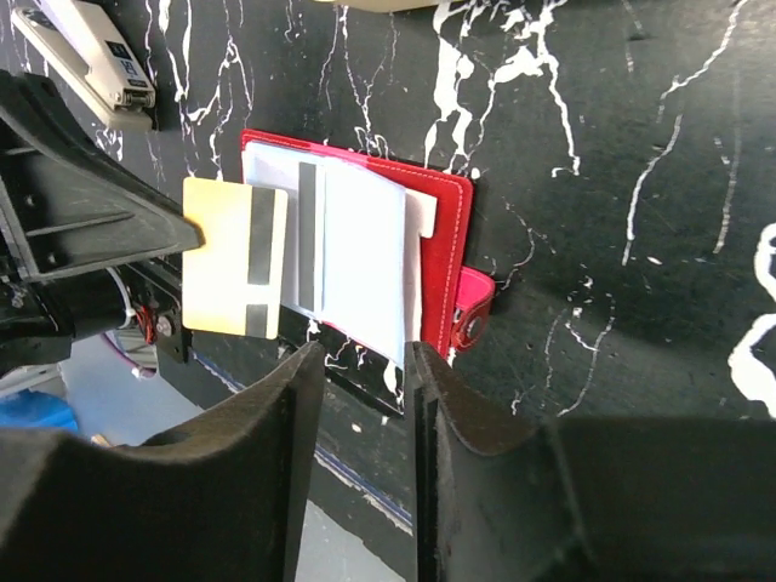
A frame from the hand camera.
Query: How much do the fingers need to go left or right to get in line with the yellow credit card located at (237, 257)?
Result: Left 7.2 centimeters
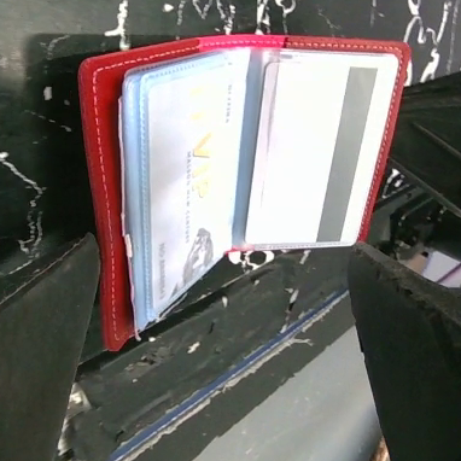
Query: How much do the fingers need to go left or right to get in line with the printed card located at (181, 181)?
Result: Left 1.4 centimeters
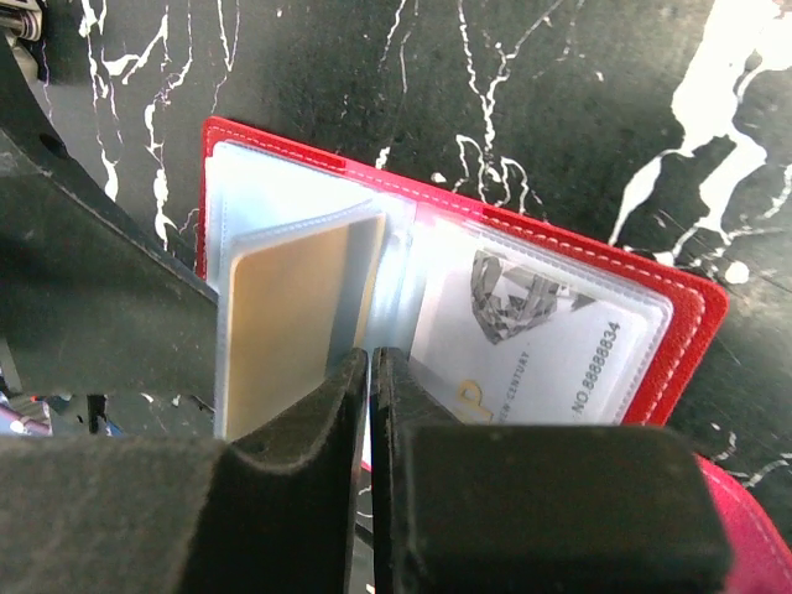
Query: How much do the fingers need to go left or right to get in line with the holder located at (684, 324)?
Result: Right 7.2 centimeters
